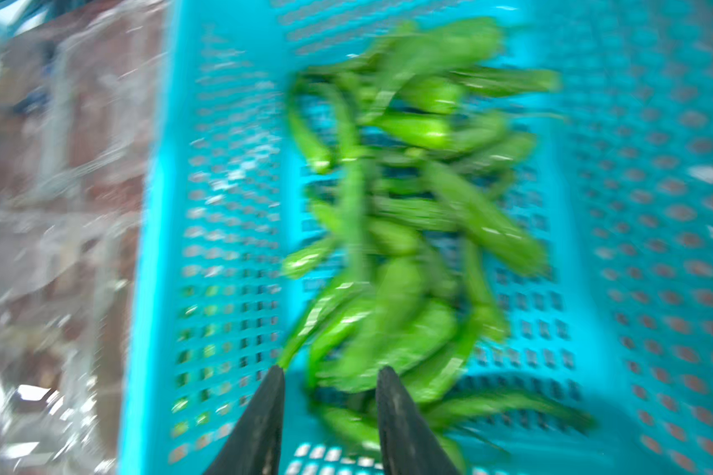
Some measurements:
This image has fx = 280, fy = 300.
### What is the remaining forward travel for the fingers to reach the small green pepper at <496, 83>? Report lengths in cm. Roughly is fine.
15 cm.

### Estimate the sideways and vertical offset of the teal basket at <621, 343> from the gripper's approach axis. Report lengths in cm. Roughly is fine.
15 cm to the right, 3 cm down.

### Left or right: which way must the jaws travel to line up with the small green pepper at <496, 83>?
Right.

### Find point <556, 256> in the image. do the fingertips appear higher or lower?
Lower.

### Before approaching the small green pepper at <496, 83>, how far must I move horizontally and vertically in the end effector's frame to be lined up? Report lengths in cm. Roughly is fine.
11 cm to the right, 8 cm up.

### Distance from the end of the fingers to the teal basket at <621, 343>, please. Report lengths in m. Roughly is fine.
0.16 m.

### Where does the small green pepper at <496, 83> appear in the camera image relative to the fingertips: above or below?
Above.

